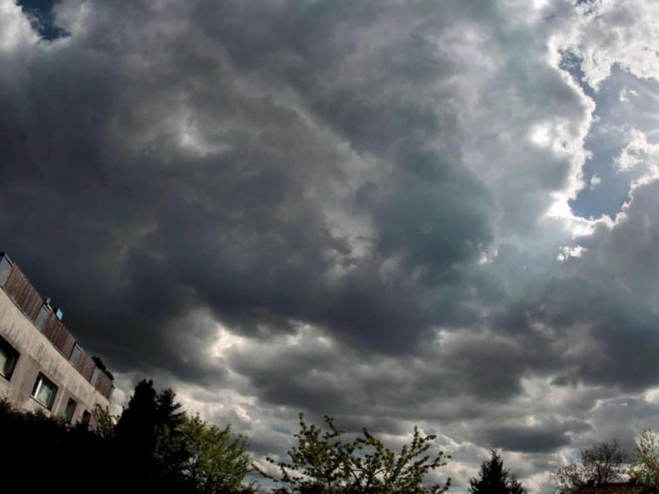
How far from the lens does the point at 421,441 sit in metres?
18.1

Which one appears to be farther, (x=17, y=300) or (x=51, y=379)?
(x=51, y=379)

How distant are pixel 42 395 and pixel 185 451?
9846 millimetres

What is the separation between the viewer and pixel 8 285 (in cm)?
2144

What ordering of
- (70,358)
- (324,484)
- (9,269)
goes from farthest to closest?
(70,358), (9,269), (324,484)

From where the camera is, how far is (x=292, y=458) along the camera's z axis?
18266mm

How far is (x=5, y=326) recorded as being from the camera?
70.5 feet

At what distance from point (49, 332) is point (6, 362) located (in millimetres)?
4187

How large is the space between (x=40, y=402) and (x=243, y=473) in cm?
1222

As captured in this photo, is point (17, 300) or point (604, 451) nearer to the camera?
point (17, 300)

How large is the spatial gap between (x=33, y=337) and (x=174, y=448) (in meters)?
9.22

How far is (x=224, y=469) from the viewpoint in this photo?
22.4m

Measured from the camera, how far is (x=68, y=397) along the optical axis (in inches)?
1190

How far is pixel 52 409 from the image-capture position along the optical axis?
2785 centimetres

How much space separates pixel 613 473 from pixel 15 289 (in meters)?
60.0

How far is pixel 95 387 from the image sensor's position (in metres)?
35.9

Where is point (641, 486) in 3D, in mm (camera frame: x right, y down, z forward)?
(18462, 14185, 29877)

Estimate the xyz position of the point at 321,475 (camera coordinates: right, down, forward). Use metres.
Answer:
(-0.28, 8.26, 17.85)

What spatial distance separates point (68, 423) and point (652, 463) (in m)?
31.8

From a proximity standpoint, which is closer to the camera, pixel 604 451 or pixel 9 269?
pixel 9 269

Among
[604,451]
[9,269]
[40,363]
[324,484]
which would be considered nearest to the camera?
[324,484]

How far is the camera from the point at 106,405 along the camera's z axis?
3829 centimetres

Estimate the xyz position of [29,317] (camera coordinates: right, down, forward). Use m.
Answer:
(-14.80, 3.46, 23.90)
